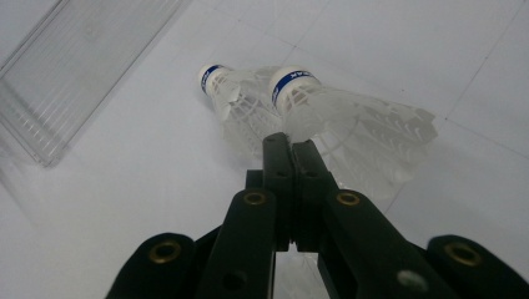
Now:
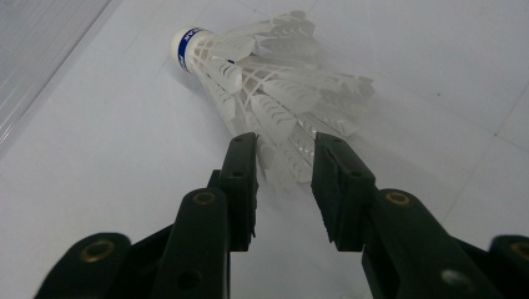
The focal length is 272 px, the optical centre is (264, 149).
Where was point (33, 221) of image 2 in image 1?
[95, 188]
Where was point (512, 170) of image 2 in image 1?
[458, 145]
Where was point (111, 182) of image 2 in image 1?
[154, 159]
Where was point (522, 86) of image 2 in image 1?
[466, 83]
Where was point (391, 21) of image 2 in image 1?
[367, 38]
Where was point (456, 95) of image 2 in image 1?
[415, 90]
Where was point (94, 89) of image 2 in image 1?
[145, 92]
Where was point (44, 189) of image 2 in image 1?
[104, 165]
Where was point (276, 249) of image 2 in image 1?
hidden
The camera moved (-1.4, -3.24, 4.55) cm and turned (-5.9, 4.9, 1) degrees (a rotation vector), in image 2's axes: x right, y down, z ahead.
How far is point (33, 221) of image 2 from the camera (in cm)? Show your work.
Same point in image 1: (95, 188)
Lens distortion: small
With the camera's turn undone = (95, 188) rotated by (5.9, -4.9, -1) degrees = (63, 164)
Disparity in y = 164 - 221 = -57 px
Pixels from centre = 164 - 149 = 15 px
Depth = (focal length × move down - pixels from centre × move ahead) / disparity = (272 × (-3.24) - 15 × 4.55) / (-57) = (-881.28 - 68.25) / (-57) = -949.53 / (-57) = 16.7 cm
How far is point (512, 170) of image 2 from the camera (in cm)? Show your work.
Same point in image 1: (458, 145)
Lens distortion: small
With the camera's turn undone = (458, 145) rotated by (5.9, -4.9, -1) degrees = (426, 115)
Disparity in x = 426 - 512 = -86 px
Pixels from centre = 426 - 264 = 162 px
Depth = (focal length × move right - pixels from centre × move ahead) / disparity = (272 × (-1.4) - 162 × 4.55) / (-86) = (-380.8 - 737.1) / (-86) = -1117.9 / (-86) = 13.0 cm
